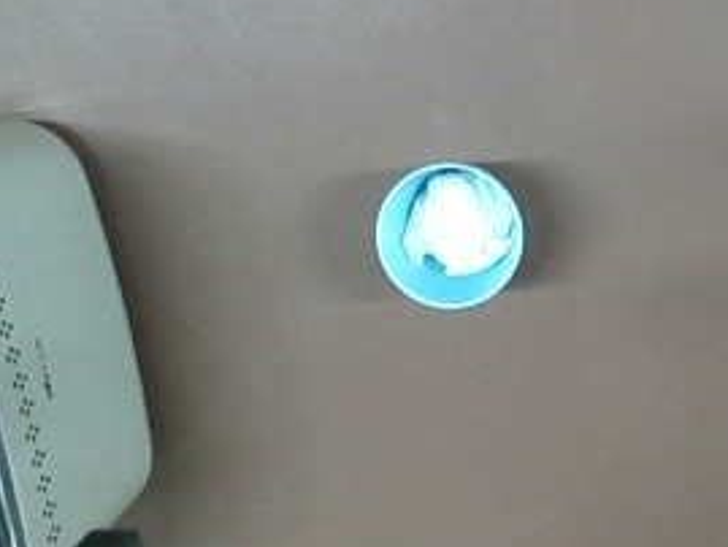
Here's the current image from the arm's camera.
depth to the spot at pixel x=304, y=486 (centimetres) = 68.0
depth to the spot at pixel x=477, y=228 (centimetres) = 59.9
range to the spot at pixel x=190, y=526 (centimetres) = 69.9
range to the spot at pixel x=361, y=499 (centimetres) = 67.5
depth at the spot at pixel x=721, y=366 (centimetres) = 61.4
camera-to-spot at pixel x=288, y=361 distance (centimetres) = 66.2
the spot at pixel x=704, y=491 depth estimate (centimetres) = 63.4
